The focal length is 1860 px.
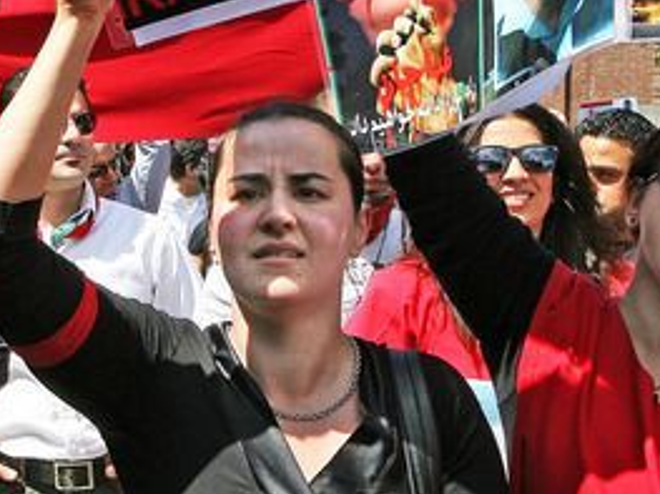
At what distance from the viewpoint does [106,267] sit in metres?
5.44

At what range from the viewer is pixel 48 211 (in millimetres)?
5441

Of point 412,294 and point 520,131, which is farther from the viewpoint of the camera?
point 520,131

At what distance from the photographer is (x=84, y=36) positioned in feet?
8.71

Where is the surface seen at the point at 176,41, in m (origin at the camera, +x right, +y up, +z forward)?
(-0.45, 0.60, 5.42)

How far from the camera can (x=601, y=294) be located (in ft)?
10.4

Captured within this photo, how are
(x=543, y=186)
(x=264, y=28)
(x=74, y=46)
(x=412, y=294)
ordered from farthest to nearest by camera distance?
(x=264, y=28)
(x=543, y=186)
(x=412, y=294)
(x=74, y=46)

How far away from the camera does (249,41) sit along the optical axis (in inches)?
212

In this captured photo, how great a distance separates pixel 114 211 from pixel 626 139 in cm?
158

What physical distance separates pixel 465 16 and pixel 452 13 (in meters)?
0.03

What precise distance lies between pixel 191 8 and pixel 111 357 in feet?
1.96

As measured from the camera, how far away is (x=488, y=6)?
11.9 feet

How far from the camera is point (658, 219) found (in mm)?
3135

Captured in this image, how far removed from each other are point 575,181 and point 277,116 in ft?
5.67

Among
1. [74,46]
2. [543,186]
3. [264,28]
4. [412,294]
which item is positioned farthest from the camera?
[264,28]

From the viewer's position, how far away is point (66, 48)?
263 cm

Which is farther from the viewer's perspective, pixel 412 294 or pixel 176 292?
pixel 176 292

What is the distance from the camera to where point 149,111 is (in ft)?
17.8

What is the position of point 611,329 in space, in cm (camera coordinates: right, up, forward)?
(45, -13, 308)

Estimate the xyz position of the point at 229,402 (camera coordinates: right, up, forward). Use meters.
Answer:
(-0.15, -0.23, 2.79)

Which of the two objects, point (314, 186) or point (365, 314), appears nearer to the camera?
point (314, 186)

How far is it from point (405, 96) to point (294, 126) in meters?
0.51

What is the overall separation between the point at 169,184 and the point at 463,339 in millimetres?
7243
